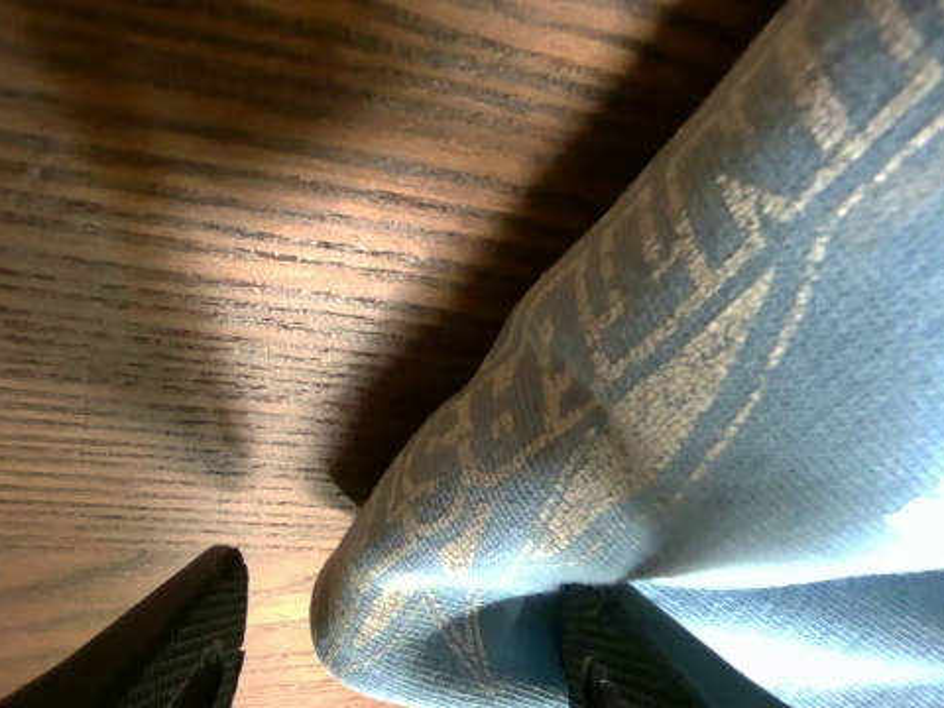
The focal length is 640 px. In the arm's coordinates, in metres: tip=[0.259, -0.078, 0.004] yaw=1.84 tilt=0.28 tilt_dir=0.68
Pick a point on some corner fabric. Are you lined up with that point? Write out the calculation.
Corner fabric: pixel (730, 435)
Spot straight below the gripper: (401, 581)
Gap right in the image ≈ 0.037 m
Gap up in the image ≈ 0.035 m
Image right, in the arm's axes = (cos(yaw), sin(yaw)) = (cos(1.84), sin(1.84)) = (-0.266, 0.964)
Image up, in the arm's axes = (-sin(yaw), cos(yaw)) = (-0.964, -0.266)
Move = gap right × image right + gap up × image up = 0.037 × (-0.266, 0.964) + 0.035 × (-0.964, -0.266) = (-0.044, 0.026) m
New position = tip + move = (0.259, -0.078) + (-0.044, 0.026) = (0.215, -0.052) m
Distance to move = √((-0.044)² + 0.026²) = 0.051 m
Lined up (within 0.02 m)? 0.051 ≥ 0.02, so no
